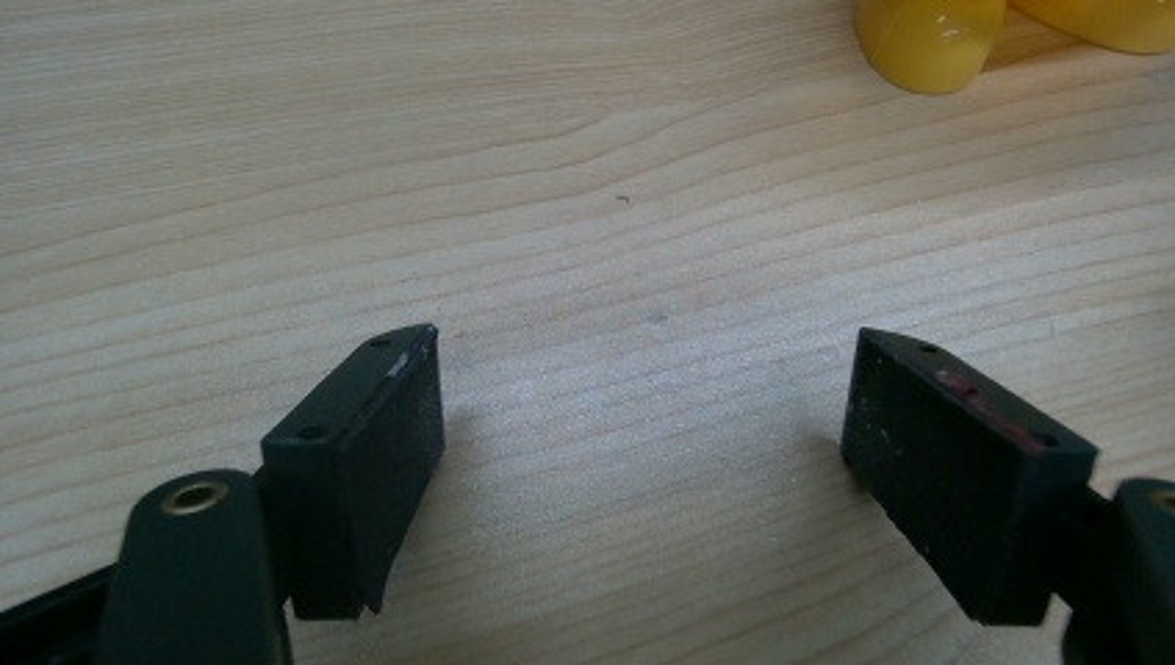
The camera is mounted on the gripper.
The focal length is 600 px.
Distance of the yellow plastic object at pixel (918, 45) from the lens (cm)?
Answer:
14.3 centimetres
